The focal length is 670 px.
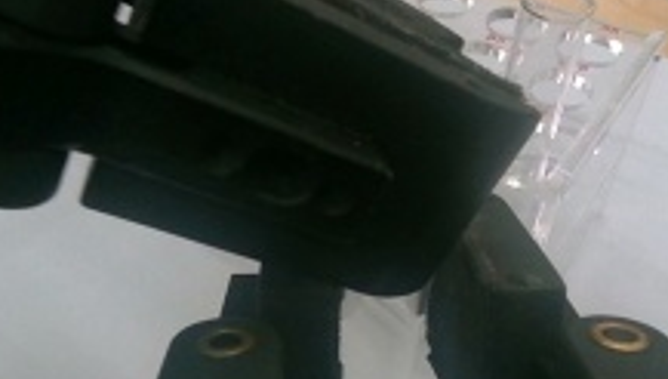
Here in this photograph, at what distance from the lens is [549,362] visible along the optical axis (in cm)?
7.4

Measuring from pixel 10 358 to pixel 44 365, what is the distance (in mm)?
11

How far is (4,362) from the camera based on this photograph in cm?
20.2

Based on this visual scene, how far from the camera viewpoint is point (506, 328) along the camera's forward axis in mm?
73

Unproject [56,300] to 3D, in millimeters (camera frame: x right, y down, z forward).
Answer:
(-92, 37, 219)

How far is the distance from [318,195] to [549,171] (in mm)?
107

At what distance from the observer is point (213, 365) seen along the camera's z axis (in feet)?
0.217

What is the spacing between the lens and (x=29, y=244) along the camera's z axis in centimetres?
23.8

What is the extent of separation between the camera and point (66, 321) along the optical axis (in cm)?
21.3

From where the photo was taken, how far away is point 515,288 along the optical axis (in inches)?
2.85

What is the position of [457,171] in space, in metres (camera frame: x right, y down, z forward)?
(0.013, -0.002, 0.073)

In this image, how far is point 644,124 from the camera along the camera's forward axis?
28.4cm

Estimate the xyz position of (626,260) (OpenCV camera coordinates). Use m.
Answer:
(0.101, 0.025, 0.230)

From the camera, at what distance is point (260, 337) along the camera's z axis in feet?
0.233
